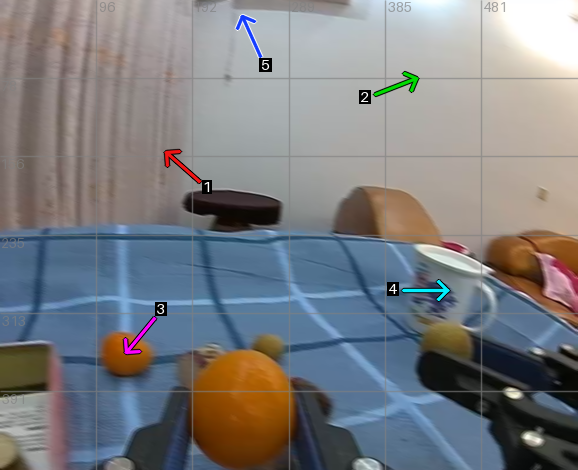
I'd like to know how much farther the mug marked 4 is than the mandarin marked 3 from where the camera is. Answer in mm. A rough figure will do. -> 146 mm
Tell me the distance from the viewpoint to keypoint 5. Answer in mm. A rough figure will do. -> 2392 mm
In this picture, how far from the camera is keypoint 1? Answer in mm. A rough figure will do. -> 2341 mm
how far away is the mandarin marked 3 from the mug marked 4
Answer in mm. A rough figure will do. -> 343 mm
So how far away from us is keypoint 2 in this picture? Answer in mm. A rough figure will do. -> 2388 mm
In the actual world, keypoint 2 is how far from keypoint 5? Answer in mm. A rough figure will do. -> 1329 mm
